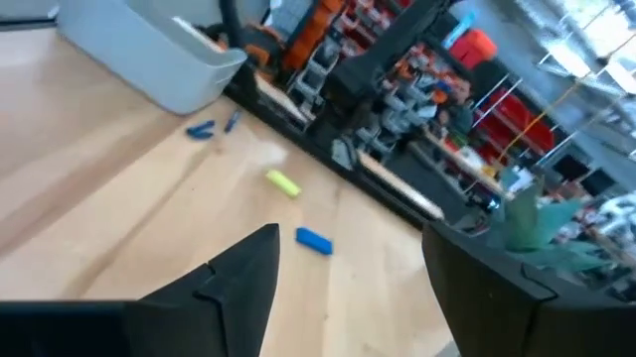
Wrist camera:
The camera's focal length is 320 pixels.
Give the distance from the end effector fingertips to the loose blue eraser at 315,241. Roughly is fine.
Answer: The loose blue eraser at 315,241 is 28 cm away.
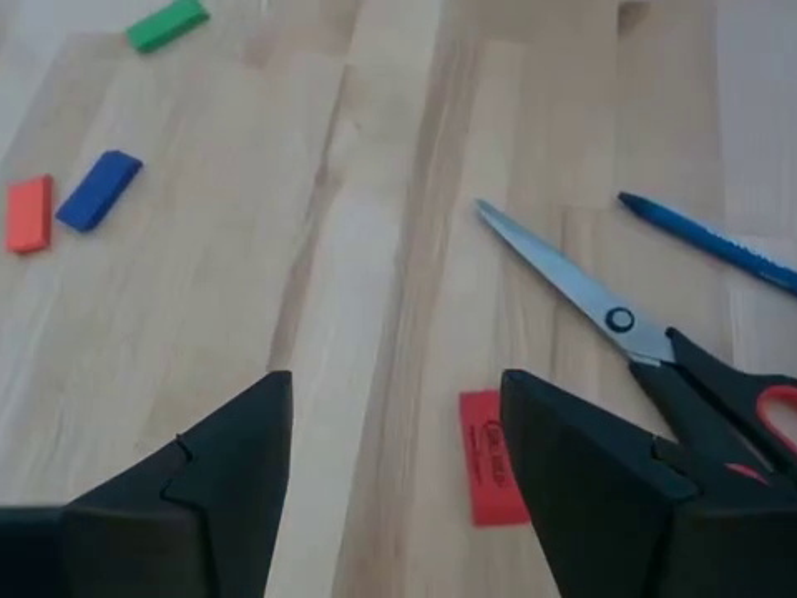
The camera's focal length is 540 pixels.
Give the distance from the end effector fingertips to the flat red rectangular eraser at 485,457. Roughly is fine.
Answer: The flat red rectangular eraser at 485,457 is 11 cm away.
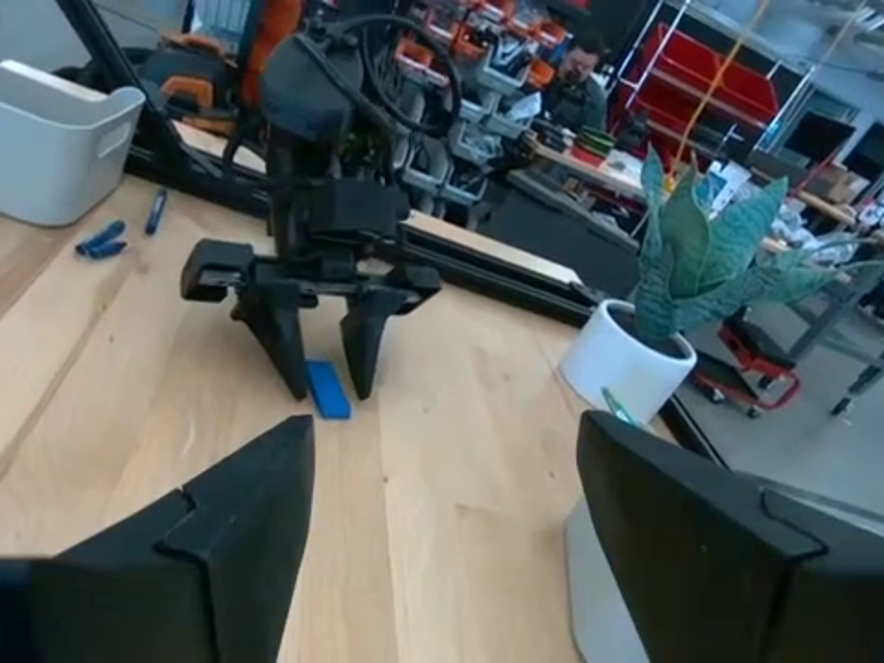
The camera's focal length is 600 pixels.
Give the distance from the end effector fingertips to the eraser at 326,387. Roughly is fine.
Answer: The eraser at 326,387 is 30 cm away.
